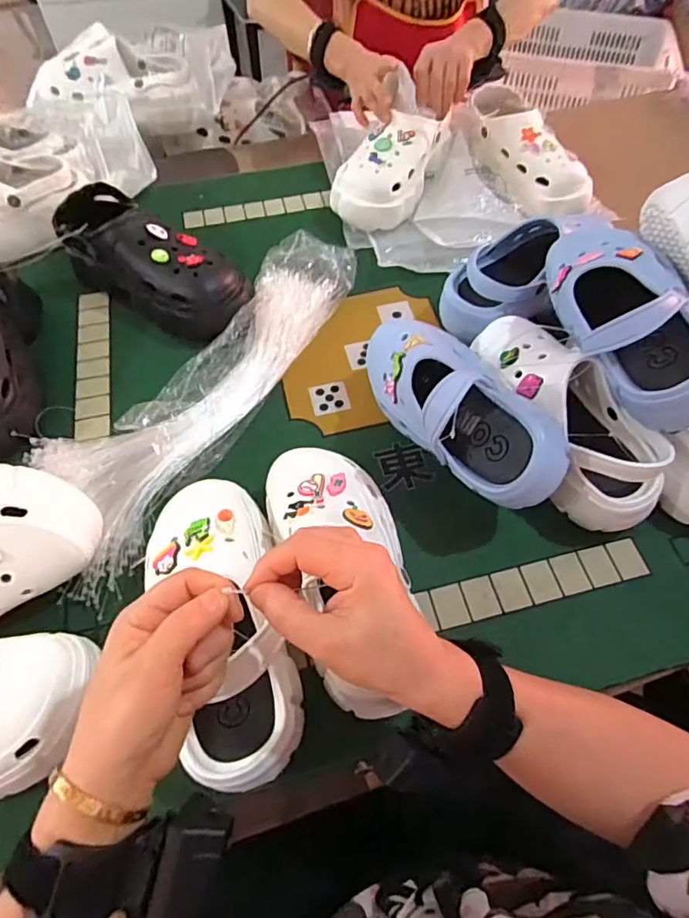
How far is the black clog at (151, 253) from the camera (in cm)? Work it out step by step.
Edges: (55, 208), (233, 318)
Real size ≈ 26.8 cm
Size in pixels = √((233 − 55)² + (318 − 208)²) = 209 px
Focal length ≈ 530 px
Depth = focal length × real size / size in pixels = 530 × 26.8 / 209 = 68.0 cm
